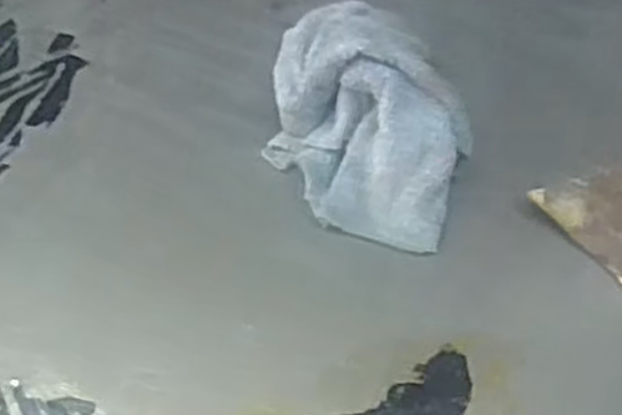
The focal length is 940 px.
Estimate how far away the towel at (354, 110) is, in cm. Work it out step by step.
Edges: (394, 14), (323, 224)
Actual size ≈ 15.1 cm
Apparent size = √((394 − 323)² + (224 − 14)²) = 222 px
Distance from the camera = focal length × actual size / apparent size = 940 × 15.1 / 222 = 63.9 cm
